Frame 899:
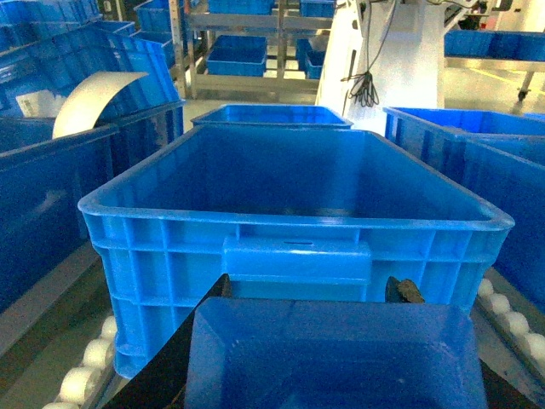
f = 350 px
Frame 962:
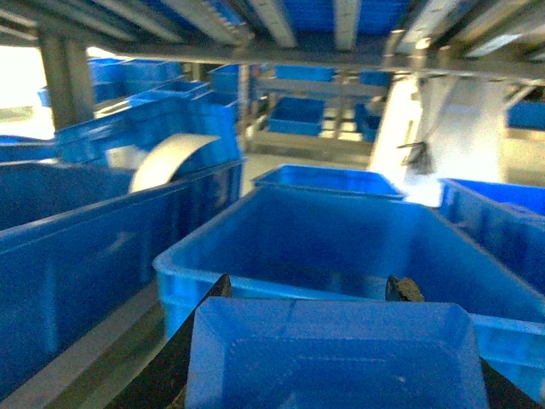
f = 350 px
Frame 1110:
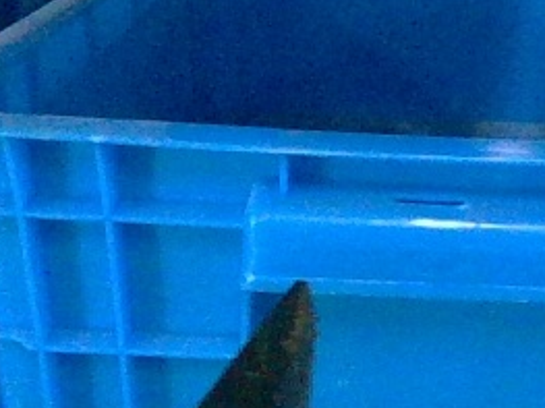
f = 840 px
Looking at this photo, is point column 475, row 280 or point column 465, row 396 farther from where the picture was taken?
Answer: Point column 465, row 396.
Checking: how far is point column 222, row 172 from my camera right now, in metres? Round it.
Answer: 0.24 m.
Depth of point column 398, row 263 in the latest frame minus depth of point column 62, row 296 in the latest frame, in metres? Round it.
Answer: -0.04 m.
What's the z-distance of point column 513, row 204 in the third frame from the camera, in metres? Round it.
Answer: 0.23 m.
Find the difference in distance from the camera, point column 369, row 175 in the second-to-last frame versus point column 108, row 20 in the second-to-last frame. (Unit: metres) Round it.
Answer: 0.25 m.
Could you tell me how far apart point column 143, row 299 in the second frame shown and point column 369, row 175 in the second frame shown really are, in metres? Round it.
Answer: 0.78 m.
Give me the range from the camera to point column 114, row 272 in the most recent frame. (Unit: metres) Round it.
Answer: 0.26 m.
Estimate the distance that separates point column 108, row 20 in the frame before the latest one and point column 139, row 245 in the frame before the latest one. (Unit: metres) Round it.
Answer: 0.62 m.
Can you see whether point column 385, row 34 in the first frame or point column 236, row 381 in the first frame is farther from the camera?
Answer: Point column 385, row 34 in the first frame.
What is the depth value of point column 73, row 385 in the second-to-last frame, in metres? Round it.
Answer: 0.34 m.
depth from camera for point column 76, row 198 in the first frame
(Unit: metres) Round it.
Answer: 0.49 m.
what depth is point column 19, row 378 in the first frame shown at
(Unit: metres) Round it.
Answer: 0.31 m.
